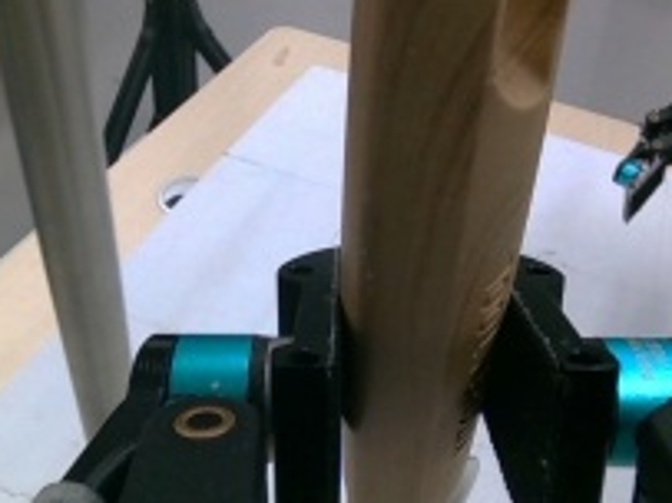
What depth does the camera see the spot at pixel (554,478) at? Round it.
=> Roughly 8 cm.
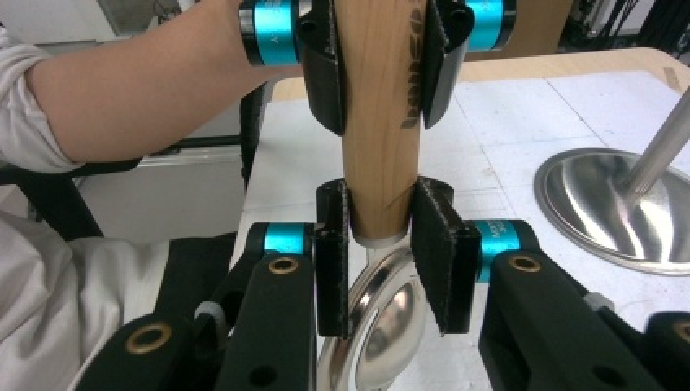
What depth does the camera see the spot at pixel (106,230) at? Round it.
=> Roughly 121 cm.
